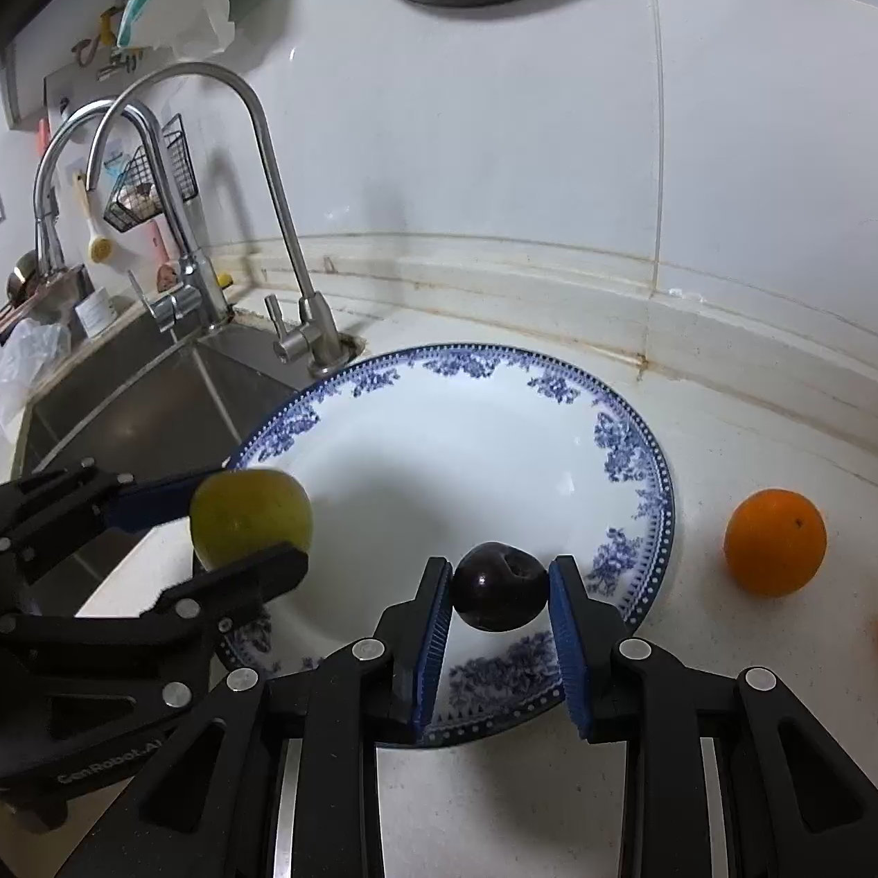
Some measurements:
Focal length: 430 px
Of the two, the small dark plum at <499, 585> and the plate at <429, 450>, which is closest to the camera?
the small dark plum
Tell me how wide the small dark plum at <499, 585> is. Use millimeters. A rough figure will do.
26 mm
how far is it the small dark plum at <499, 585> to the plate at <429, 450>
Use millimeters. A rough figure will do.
107 mm
